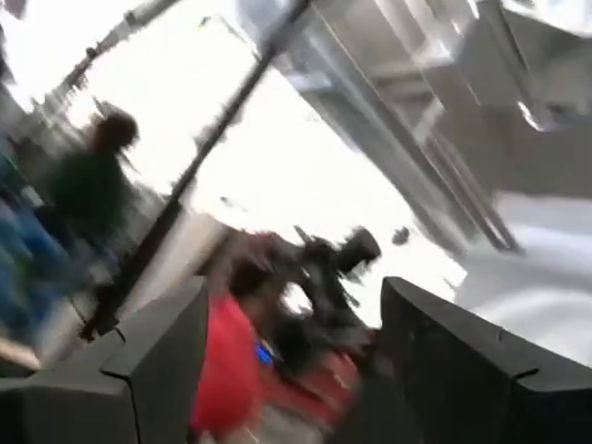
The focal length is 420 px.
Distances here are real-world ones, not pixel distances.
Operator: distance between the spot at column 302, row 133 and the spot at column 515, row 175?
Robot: Approximately 1.65 m.
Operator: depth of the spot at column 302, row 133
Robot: Approximately 3.58 m.
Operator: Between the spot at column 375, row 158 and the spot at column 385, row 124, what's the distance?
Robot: Approximately 0.24 m.
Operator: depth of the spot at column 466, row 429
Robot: Approximately 0.07 m.
